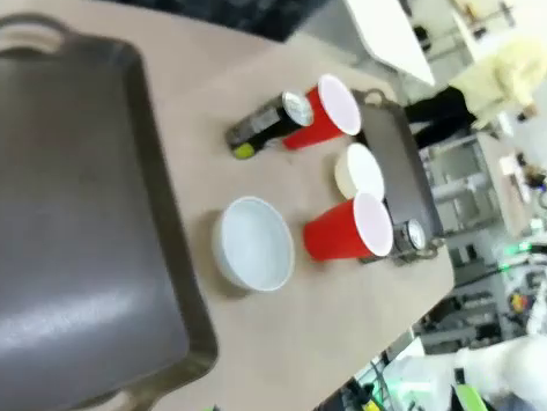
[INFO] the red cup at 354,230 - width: 8.2 centimeters
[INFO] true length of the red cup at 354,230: 13.5 centimeters
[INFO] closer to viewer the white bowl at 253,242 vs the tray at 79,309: The tray
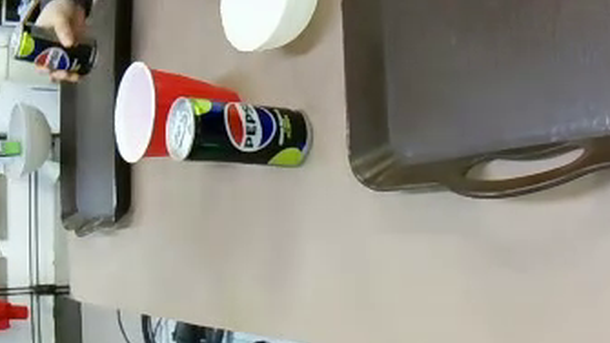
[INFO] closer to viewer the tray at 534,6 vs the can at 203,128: The tray
